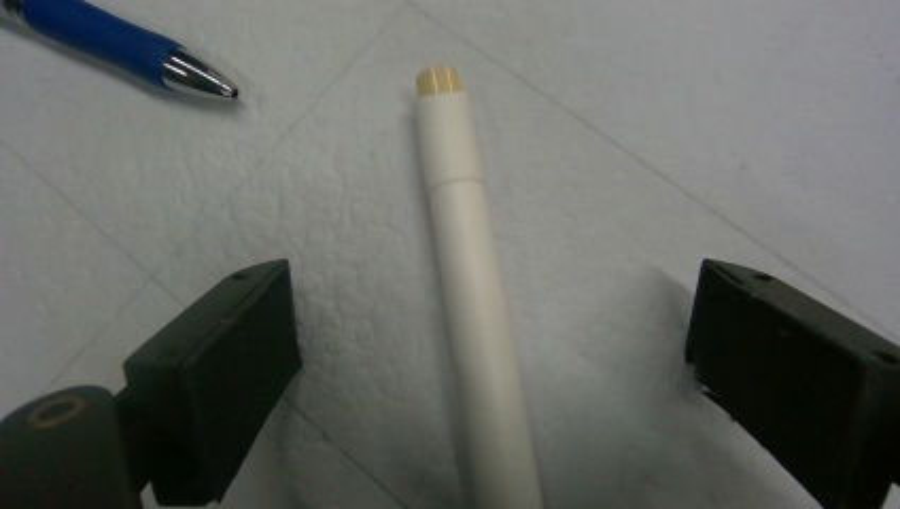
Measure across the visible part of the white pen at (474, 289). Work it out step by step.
Actual size ≈ 1.3 cm
Edges: (443, 295), (502, 284)
Size in the image = √((502 − 443)² + (295 − 284)²) = 60 px
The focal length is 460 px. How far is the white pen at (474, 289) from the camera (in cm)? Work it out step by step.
Depth = focal length × actual size ÷ size in the image = 460 × 1.3 ÷ 60 = 10.0 cm
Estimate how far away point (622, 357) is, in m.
0.102
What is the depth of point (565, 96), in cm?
11.5
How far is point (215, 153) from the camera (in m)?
0.113
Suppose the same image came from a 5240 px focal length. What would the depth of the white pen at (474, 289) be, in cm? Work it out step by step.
Depth = focal length × actual size ÷ size in the image = 5240 × 1.3 ÷ 60 = 113.5 cm
